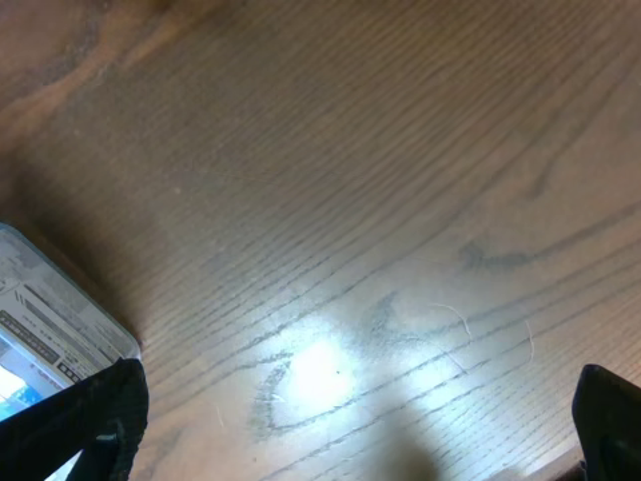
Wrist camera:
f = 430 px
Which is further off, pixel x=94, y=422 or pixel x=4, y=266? Pixel x=4, y=266.
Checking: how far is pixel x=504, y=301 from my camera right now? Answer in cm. 25.8 cm.
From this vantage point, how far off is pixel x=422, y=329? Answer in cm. 26.3 cm.
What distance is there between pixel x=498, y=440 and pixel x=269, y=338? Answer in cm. 17.3 cm.
